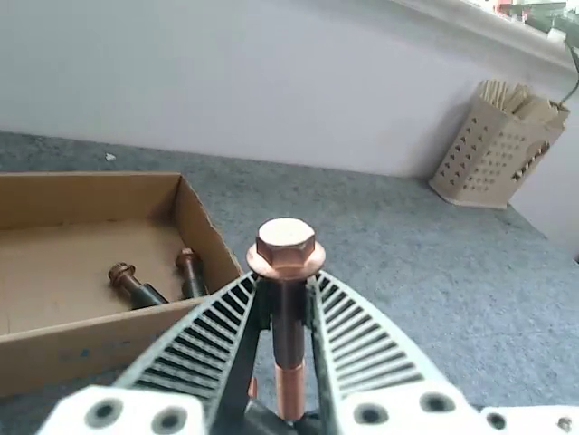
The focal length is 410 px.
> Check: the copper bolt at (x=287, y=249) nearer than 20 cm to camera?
yep
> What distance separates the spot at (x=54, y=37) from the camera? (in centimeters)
37.7
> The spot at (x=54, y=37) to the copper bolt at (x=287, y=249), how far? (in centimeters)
38.7
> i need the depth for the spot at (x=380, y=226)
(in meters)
0.519
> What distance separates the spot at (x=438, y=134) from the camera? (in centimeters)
63.3
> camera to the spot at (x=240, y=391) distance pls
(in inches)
3.8
